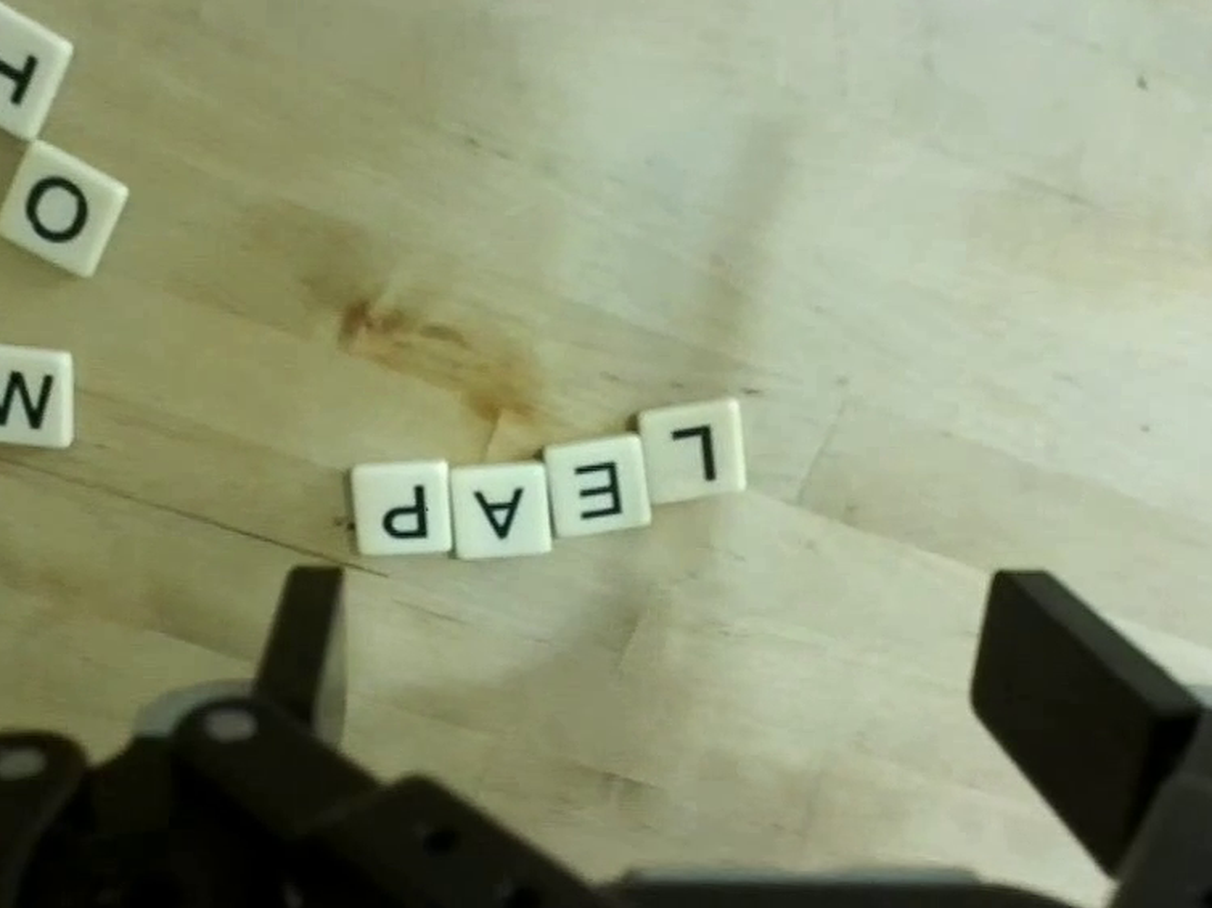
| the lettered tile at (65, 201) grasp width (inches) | 0.7 |
